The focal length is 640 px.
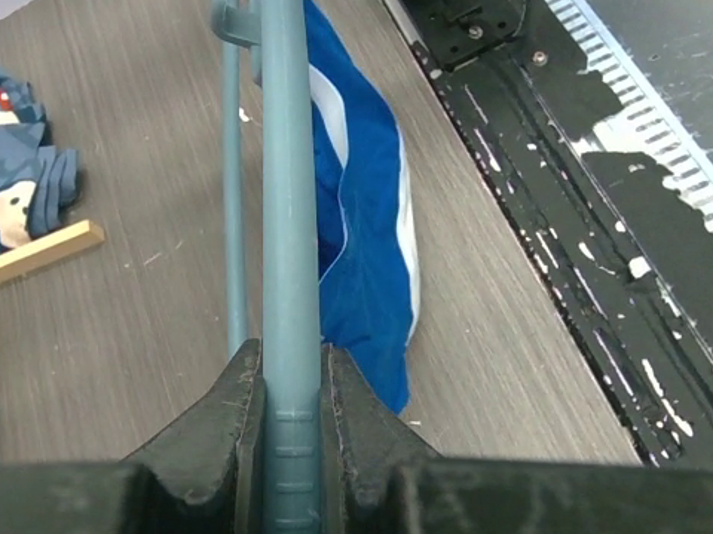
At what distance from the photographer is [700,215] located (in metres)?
0.43

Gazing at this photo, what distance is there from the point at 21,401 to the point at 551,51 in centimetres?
50.9

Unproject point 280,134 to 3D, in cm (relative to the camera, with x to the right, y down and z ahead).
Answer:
(-1.6, -2.8, 13.6)

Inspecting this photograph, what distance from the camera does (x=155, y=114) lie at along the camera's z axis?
1.920ft

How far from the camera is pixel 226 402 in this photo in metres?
0.10

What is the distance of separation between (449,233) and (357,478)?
411mm

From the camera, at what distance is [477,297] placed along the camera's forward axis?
45.3 centimetres

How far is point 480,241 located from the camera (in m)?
0.47

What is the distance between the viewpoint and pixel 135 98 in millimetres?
600

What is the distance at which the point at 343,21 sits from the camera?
0.57 meters

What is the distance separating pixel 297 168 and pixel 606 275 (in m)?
0.35

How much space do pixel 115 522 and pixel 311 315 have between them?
0.09 m

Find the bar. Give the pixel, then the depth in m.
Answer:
(291, 355), 0.119 m

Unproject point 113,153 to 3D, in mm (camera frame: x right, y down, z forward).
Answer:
(-226, -106, 582)

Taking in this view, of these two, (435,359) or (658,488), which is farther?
(435,359)

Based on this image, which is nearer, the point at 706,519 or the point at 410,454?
the point at 706,519

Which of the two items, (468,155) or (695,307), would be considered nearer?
(695,307)

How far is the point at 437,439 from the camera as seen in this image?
16.73 inches
